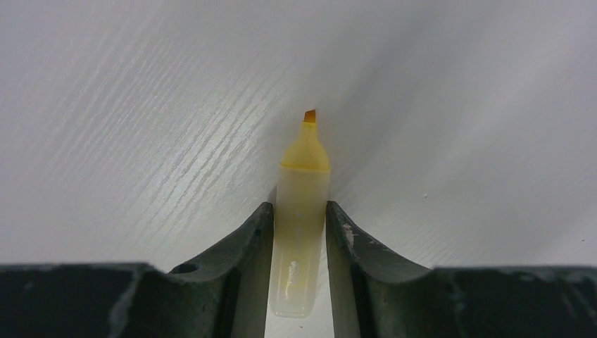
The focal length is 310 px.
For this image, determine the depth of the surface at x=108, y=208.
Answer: 15.0 centimeters
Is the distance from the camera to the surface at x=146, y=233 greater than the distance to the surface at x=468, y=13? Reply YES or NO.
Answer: YES
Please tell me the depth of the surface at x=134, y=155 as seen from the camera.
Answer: 14.3 centimeters
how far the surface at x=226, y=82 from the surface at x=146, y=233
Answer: 8.6 centimeters
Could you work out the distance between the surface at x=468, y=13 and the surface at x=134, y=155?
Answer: 16.3 centimeters
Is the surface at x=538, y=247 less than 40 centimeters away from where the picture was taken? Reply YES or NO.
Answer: YES
